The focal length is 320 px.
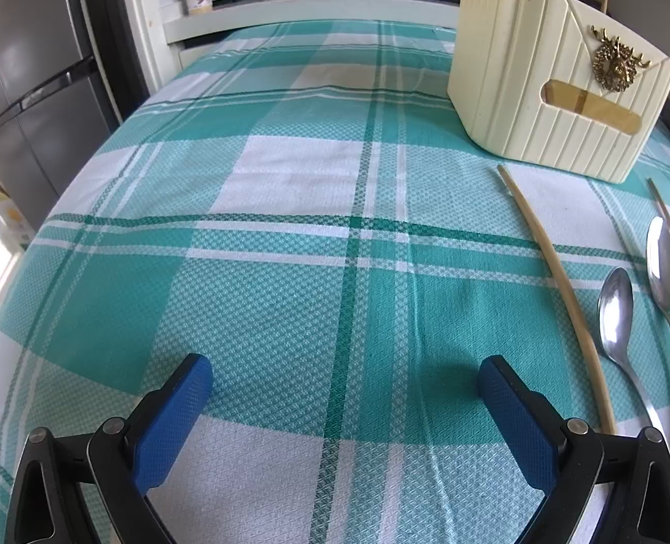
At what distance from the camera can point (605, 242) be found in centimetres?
14.2

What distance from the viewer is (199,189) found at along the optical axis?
17.2 cm

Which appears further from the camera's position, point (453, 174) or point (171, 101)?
point (171, 101)

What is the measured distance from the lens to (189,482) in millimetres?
85

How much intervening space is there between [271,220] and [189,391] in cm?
9.2

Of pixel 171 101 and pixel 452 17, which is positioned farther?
pixel 452 17

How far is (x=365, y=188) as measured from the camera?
166mm

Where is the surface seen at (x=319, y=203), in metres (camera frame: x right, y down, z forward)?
(-0.008, -0.035, 0.161)

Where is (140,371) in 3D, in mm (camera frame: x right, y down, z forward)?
(-82, 42, 110)

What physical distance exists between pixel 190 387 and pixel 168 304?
5.1 cm

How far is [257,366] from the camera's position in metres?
0.112

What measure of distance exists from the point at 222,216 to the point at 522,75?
0.628 feet

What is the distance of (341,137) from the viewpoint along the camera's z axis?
0.648ft

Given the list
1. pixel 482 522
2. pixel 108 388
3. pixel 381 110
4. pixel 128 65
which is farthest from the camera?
pixel 128 65

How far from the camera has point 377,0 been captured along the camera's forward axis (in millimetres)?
402

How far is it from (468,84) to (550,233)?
125mm

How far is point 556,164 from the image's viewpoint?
178mm

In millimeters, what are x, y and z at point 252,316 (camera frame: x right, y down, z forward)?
(-33, 18, 125)

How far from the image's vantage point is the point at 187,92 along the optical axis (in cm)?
27.9

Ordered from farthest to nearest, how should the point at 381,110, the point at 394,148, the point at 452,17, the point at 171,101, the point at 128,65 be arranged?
the point at 128,65, the point at 452,17, the point at 171,101, the point at 381,110, the point at 394,148

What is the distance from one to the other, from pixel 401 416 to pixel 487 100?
18.9 cm

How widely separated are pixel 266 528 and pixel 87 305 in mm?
135
